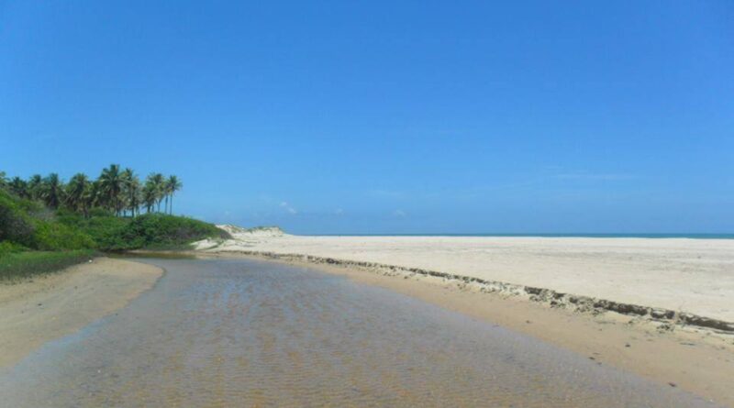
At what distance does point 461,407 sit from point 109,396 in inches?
186

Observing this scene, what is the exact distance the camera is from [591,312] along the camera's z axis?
13.3 meters

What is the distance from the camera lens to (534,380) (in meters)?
8.07

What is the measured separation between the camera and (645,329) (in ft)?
36.7

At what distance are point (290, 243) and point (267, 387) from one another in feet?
192

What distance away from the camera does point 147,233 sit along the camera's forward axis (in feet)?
221

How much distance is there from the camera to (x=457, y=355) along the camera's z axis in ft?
32.1

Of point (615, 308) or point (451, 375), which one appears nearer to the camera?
point (451, 375)

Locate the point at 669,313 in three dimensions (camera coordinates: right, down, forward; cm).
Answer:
(644, 233, 1157)

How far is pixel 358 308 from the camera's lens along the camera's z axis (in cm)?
1606

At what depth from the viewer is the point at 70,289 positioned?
20.8m

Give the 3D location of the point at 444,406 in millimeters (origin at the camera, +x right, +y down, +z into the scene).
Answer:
(987, 2582, 6918)

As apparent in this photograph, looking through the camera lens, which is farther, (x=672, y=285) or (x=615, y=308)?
(x=672, y=285)

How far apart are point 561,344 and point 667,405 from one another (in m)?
3.62

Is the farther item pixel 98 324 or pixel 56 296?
pixel 56 296

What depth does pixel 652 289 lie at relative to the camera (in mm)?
15203

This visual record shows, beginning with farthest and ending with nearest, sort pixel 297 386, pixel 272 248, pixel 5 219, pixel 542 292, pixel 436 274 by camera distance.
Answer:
pixel 272 248 → pixel 5 219 → pixel 436 274 → pixel 542 292 → pixel 297 386

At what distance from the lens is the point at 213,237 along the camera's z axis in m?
68.9

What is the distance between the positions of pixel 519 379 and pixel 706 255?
24748 millimetres

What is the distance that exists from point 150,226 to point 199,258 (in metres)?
21.7

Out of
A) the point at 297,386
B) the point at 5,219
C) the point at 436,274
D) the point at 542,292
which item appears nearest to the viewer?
the point at 297,386

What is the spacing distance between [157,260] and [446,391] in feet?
142

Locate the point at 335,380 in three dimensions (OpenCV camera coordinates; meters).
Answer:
(-0.48, 2.68, 8.27)
